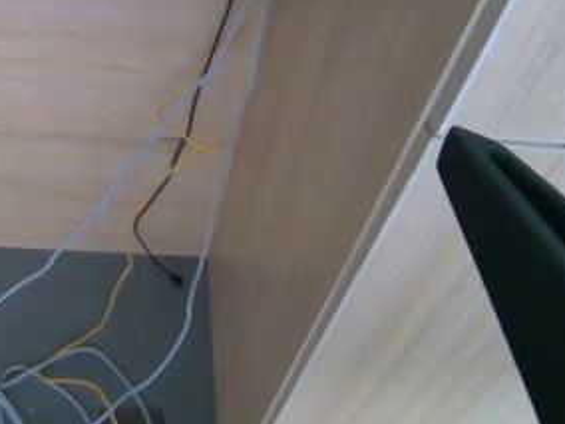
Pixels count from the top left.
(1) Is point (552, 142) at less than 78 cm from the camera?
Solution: Yes.
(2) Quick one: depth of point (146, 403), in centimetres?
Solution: About 119.5 cm.
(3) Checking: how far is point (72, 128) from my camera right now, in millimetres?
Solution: About 1086 mm.
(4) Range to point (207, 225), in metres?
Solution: About 1.313 m.
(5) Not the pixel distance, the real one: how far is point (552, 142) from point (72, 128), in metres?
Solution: About 0.801 m.
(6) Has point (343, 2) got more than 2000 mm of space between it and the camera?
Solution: No.
